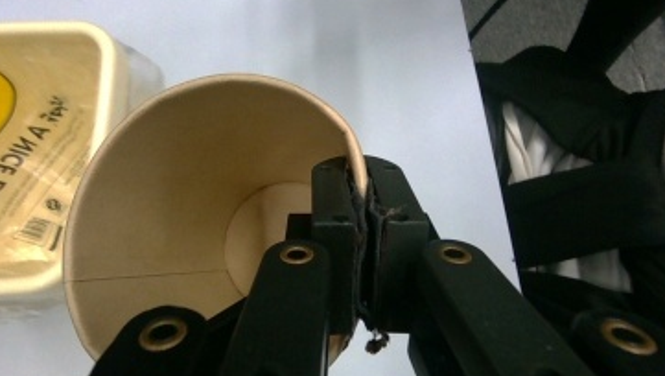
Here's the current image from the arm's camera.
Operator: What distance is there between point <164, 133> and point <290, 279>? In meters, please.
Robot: ~0.091m
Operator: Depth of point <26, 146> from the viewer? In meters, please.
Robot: ~0.308m
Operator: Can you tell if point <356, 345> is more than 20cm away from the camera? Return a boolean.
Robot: true
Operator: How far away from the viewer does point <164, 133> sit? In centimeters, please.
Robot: ~13.4cm
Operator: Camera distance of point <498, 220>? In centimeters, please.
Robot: ~34.1cm
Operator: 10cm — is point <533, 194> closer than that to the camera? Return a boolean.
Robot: false
